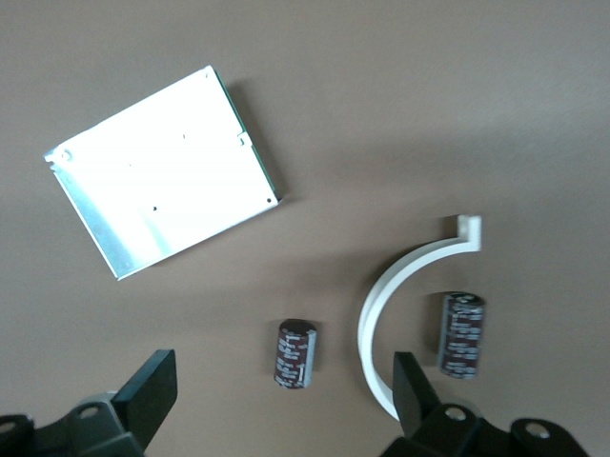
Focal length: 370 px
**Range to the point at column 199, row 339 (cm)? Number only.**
31.1

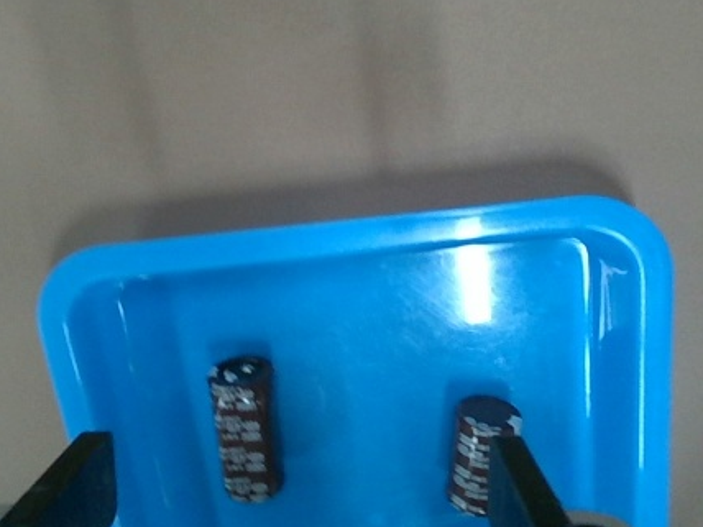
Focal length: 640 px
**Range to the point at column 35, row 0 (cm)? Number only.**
25.6

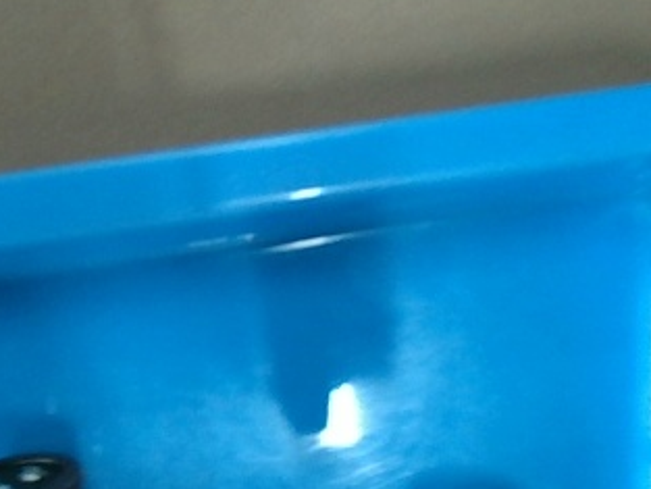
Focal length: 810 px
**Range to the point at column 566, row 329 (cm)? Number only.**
20.5

